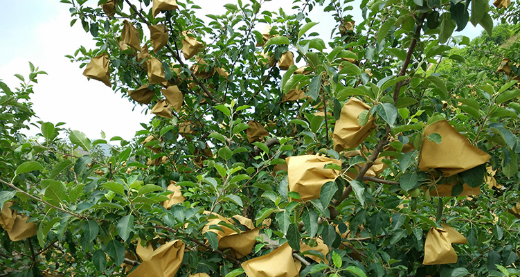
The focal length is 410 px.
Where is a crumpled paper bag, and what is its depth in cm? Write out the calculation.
Location: (449, 151)
Opposite edges: (422, 143), (487, 161)
Size in the image = sqrt((487 - 422)**2 + (161 - 143)**2) = 67 px
Actual size ~ 15.5 cm
Distance = focal length * actual size / size in the image = 410 * 15.5 / 67 = 94.9 cm
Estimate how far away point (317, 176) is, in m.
0.975
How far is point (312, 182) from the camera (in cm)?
96.6
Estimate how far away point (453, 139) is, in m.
0.942
